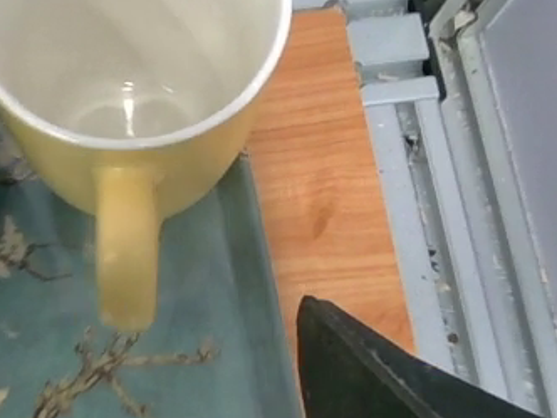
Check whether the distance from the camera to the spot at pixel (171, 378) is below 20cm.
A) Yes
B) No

B)

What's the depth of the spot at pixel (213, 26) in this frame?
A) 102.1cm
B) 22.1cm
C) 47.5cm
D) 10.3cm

B)

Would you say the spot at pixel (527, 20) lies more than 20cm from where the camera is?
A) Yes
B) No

A)

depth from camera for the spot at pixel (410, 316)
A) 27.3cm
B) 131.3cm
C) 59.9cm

A)

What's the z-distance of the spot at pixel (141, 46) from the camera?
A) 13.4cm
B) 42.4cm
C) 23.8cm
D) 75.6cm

C)

